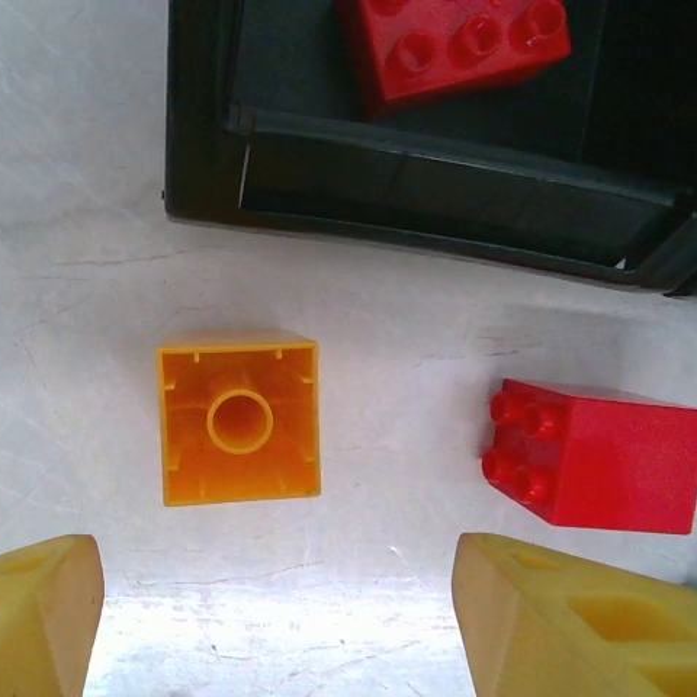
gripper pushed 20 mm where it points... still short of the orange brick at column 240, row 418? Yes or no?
yes

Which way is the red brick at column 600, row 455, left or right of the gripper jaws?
right

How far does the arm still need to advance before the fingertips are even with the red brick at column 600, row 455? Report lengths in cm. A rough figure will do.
4 cm

